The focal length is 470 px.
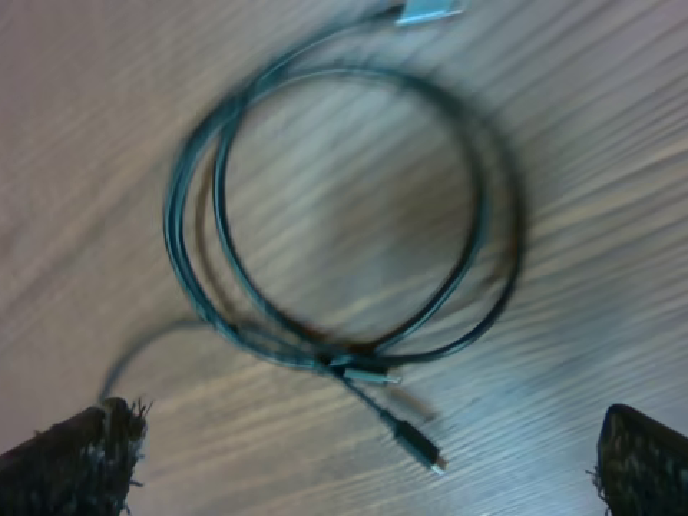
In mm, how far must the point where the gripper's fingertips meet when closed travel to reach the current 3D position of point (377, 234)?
137

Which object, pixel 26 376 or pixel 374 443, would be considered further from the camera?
pixel 26 376

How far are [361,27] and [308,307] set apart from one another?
0.438 ft

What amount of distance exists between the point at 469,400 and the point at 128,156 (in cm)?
21.2

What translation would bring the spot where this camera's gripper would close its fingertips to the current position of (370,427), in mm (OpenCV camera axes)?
(8, 58, 158)

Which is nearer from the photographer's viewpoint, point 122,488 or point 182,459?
point 122,488

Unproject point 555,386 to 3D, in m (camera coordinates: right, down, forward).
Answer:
(0.107, 0.065, 0.226)

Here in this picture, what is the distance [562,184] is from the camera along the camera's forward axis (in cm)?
20.1

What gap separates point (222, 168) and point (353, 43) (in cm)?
8.4

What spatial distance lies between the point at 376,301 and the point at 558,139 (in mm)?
113

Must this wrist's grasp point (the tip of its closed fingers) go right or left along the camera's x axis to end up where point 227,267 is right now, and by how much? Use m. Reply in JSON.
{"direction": "left", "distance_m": 0.065}

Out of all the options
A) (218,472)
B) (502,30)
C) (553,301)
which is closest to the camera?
(502,30)

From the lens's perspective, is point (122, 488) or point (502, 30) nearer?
point (122, 488)

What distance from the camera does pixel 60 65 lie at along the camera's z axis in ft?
0.76

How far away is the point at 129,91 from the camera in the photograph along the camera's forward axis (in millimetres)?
228

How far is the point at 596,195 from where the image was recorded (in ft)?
0.66

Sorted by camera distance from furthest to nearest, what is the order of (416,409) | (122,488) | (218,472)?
(218,472) → (416,409) → (122,488)

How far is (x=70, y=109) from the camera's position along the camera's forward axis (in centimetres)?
23.6

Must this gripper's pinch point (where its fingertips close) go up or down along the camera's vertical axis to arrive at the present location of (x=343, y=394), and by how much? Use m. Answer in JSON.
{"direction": "down", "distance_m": 0.039}

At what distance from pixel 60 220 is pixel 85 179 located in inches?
1.09

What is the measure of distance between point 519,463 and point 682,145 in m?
0.17

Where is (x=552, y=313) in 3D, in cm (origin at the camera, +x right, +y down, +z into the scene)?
(10.1, 2.7, 21.7)

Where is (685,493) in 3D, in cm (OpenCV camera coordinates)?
(5.3, 3.7, 6.8)

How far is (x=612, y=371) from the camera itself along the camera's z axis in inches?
8.63

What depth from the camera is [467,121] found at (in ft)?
0.66

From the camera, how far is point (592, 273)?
0.685 feet

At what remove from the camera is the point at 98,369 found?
0.28 m
